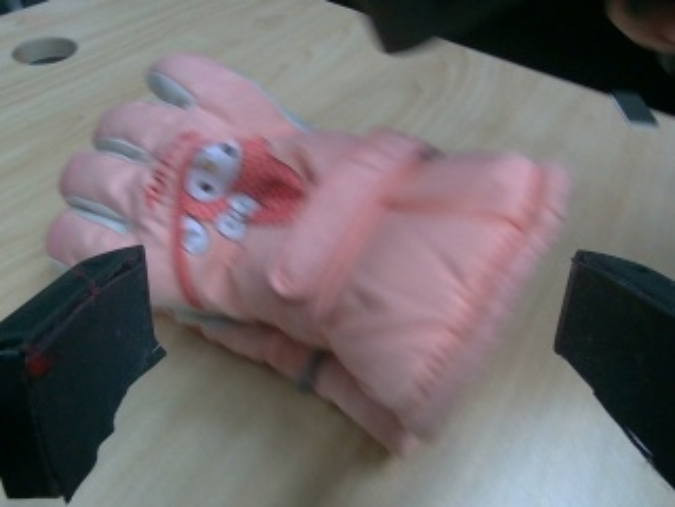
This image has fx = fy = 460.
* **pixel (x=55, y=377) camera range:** 0.062 m.
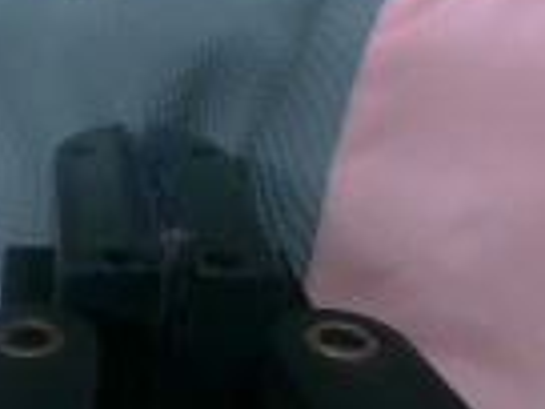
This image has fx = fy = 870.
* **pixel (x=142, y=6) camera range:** 0.166 m.
